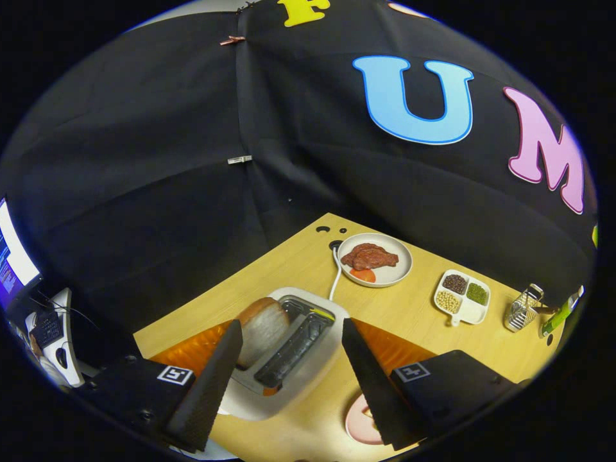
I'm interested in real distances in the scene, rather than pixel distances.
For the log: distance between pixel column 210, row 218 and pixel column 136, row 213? 31.6 cm
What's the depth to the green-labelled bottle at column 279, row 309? I don't see a green-labelled bottle.
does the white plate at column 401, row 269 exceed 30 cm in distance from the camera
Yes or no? yes
